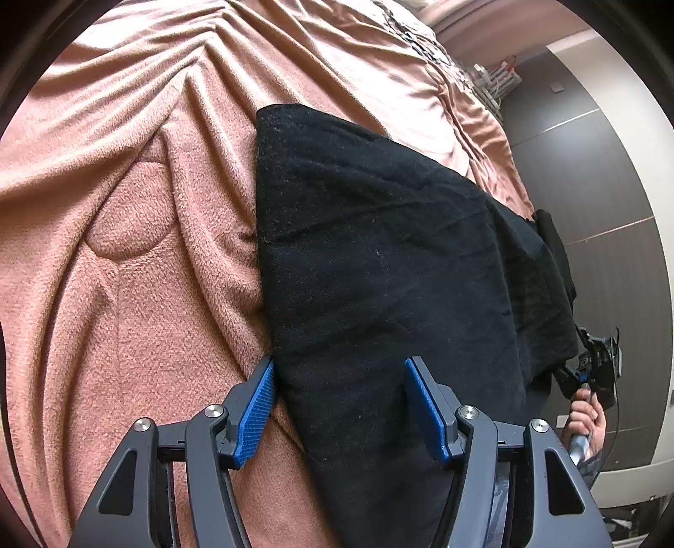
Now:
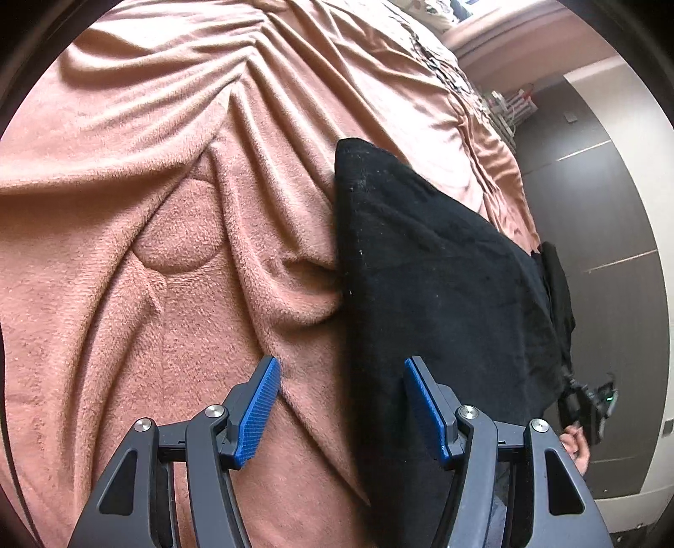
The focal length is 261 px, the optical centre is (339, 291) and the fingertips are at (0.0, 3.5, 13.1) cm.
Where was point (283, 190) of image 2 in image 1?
[237, 162]
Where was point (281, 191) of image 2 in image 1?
[235, 163]
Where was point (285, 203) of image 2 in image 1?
[240, 175]
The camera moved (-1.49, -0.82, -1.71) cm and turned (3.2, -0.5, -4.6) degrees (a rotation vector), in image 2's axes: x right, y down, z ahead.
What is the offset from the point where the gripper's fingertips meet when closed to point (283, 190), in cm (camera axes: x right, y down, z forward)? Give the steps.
In image 1: (237, 162)
Lens distortion: too large to triangulate
Estimated depth ≈ 13.7 cm
Right of the camera ≈ -3.2 cm
Down from the camera ≈ -5.7 cm
Offset = (right, down, depth) - fingertips = (-3.2, -5.7, 13.7) - (0.0, 3.5, 13.1) = (-3.2, -9.2, 0.6) cm
Would closing now pinch that exact spot? no
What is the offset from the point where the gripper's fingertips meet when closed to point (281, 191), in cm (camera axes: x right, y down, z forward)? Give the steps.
In image 1: (235, 163)
Lens distortion: too large to triangulate
Estimated depth ≈ 13.6 cm
Right of the camera ≈ -3.2 cm
Down from the camera ≈ -5.6 cm
Offset = (right, down, depth) - fingertips = (-3.2, -5.6, 13.6) - (0.0, 3.5, 13.1) = (-3.2, -9.1, 0.5) cm
Would closing now pinch that exact spot? no
